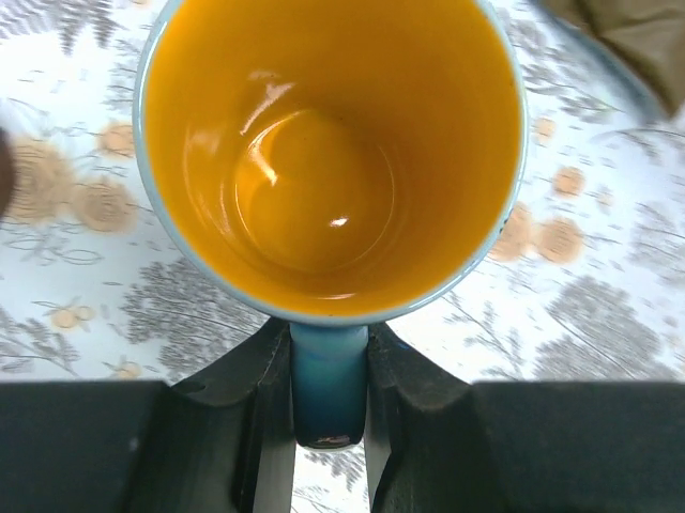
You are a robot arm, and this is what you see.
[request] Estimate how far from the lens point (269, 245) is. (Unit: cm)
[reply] 14.7cm
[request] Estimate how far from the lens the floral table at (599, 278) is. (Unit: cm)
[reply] 27.9cm
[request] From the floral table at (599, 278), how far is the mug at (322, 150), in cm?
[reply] 23.2cm
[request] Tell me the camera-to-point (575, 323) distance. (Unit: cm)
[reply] 28.0cm
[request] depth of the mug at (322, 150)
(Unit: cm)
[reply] 14.6cm
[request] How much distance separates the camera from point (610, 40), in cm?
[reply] 24.9cm
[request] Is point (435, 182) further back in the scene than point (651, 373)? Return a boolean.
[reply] false
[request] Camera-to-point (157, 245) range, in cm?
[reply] 24.0cm
